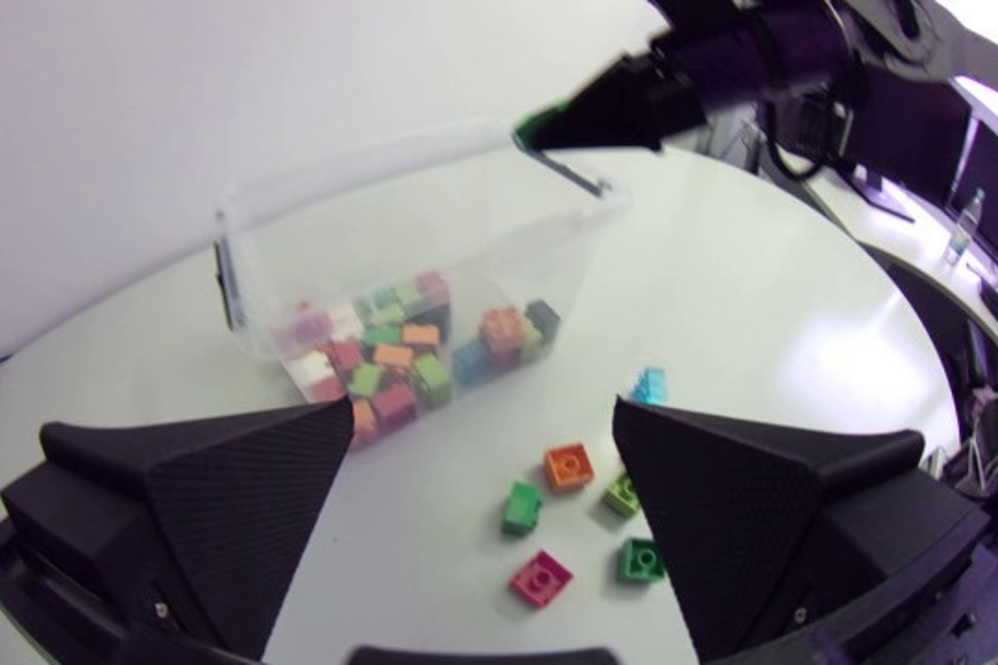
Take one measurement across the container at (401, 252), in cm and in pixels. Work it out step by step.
True size ≈ 22.5 cm
Opposite edges: (391, 143), (467, 387)
Size in pixels = √((467 - 391)² + (387 - 143)²) = 256 px
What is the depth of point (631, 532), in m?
0.277
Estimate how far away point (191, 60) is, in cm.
36.1
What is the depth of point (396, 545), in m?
0.267
